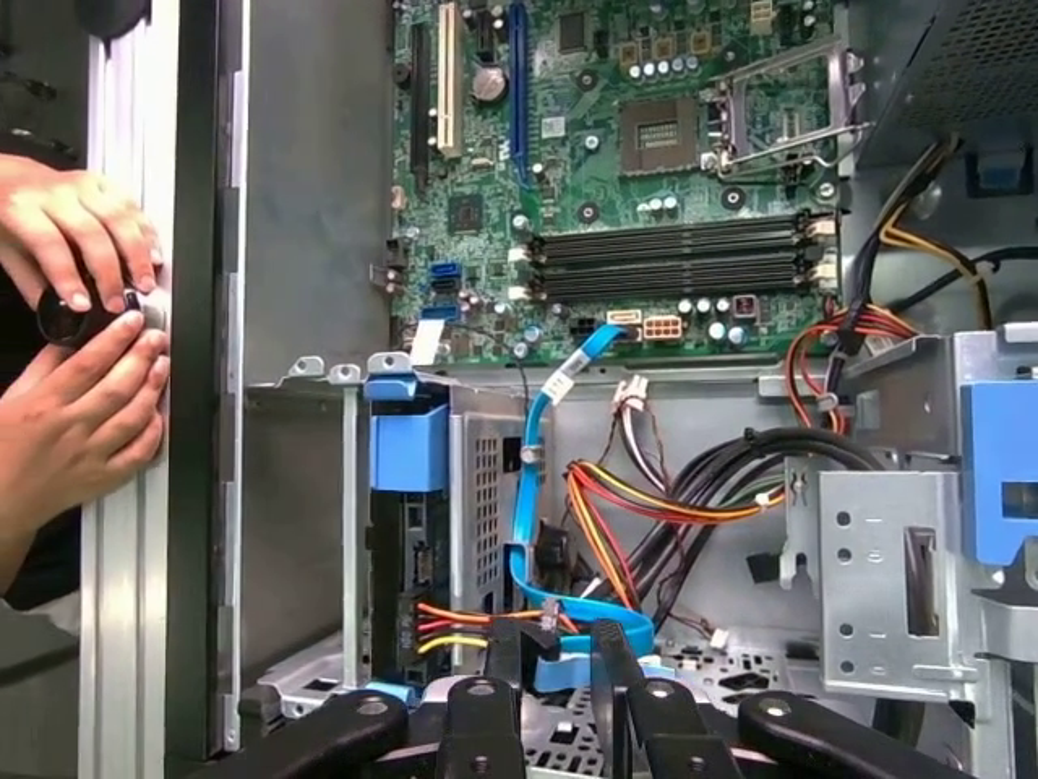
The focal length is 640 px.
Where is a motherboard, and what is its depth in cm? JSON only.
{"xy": [610, 161], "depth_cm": 35.2}
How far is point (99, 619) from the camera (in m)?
0.468
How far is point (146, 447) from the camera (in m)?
0.448
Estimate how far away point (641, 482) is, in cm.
34.6
